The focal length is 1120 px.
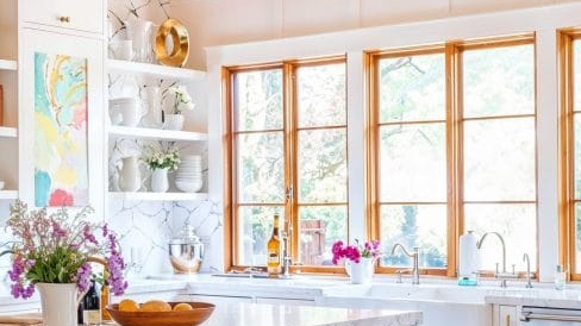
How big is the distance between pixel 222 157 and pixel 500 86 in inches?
73.4

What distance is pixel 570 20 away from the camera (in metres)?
5.84

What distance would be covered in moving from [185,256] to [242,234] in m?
0.39

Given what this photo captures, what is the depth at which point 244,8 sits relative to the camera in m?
7.09

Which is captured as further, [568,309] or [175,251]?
[175,251]

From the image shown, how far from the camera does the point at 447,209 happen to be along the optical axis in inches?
249

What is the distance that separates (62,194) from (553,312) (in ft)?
8.87

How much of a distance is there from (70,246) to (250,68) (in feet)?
12.3

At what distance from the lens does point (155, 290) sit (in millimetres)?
6406

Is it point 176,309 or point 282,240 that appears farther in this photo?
point 282,240

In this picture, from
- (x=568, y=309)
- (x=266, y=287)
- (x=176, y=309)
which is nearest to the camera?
(x=176, y=309)

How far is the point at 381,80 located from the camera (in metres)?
6.63

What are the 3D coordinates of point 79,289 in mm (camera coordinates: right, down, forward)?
(-690, 414, 3609)

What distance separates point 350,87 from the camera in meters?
6.61

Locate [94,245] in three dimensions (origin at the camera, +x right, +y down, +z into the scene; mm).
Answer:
(-657, 277, 3720)

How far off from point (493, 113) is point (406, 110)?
533 millimetres

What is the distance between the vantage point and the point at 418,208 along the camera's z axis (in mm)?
6472

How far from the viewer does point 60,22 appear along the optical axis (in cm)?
624

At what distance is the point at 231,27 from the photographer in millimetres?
7158

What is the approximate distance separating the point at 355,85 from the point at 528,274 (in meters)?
1.54

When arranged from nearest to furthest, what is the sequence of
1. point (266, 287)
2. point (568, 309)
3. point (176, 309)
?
point (176, 309), point (568, 309), point (266, 287)

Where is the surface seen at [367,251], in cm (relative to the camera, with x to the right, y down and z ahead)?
(43, 50, 631)
